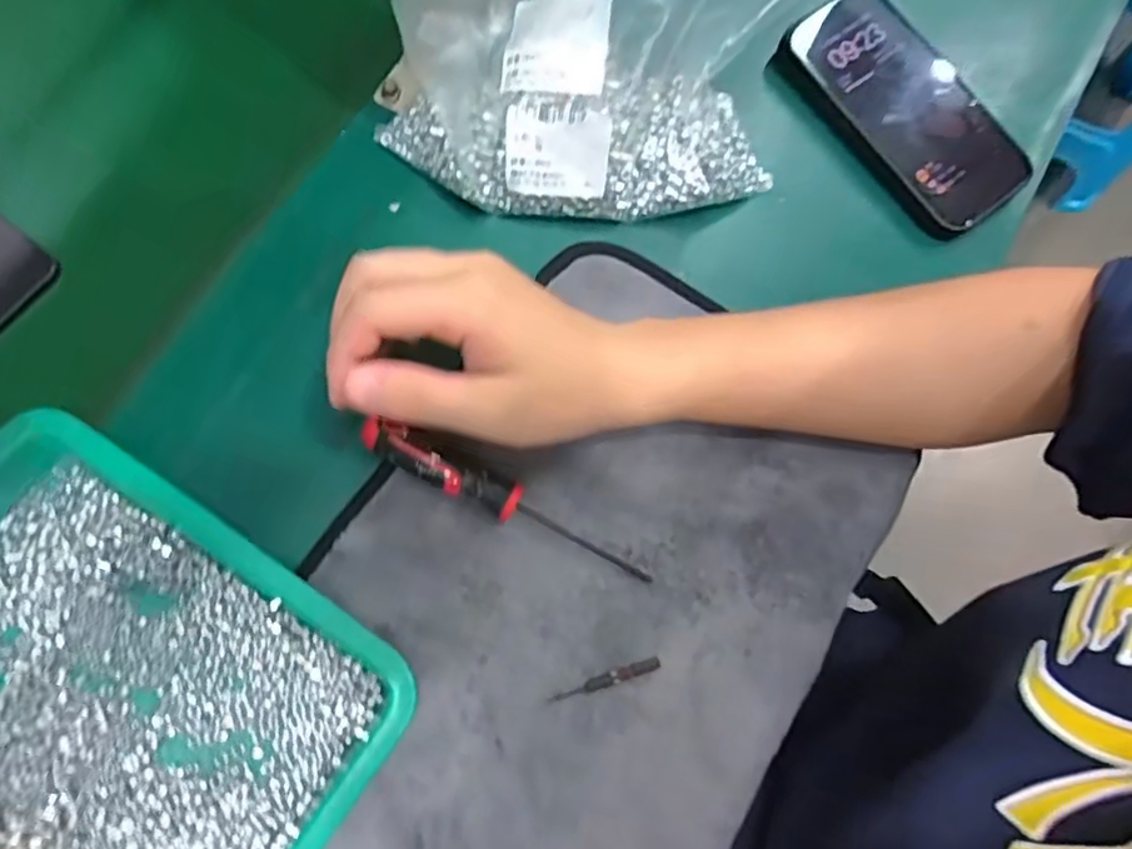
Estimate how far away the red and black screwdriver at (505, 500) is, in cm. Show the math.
Opposite edges: (363, 420), (648, 582)
Real size across the view ≈ 15.4 cm
Size in the image = √((648 - 363)² + (582 - 420)²) = 328 px
Focal length ≈ 710 px
Depth = focal length × real size / size in the image = 710 × 15.4 / 328 = 33.3 cm
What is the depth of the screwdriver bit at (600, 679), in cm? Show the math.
Opposite edges: (549, 699), (661, 661)
Real size across the view ≈ 5.4 cm
Size in the image = √((661 - 549)² + (699 - 661)²) = 118 px
Depth = focal length × real size / size in the image = 710 × 5.4 / 118 = 32.5 cm
